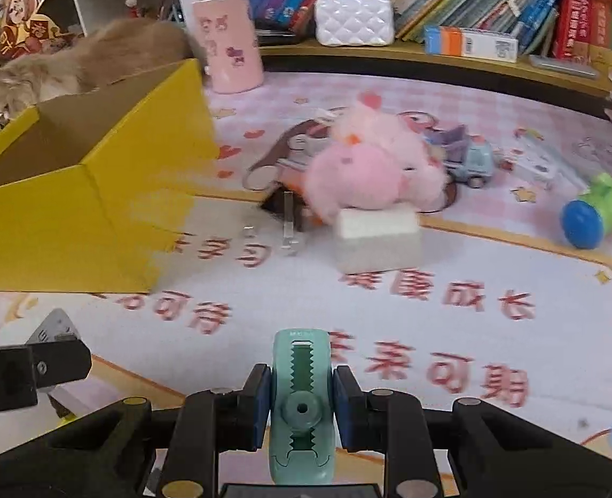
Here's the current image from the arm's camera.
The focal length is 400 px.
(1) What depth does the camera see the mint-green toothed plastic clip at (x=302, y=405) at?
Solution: 4.7 in
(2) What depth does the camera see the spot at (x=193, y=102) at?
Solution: 14.6 in
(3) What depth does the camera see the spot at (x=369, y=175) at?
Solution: 9.7 in
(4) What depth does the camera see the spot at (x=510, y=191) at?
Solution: 13.3 in
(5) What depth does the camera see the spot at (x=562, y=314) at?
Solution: 9.1 in
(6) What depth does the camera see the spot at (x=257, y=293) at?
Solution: 11.0 in
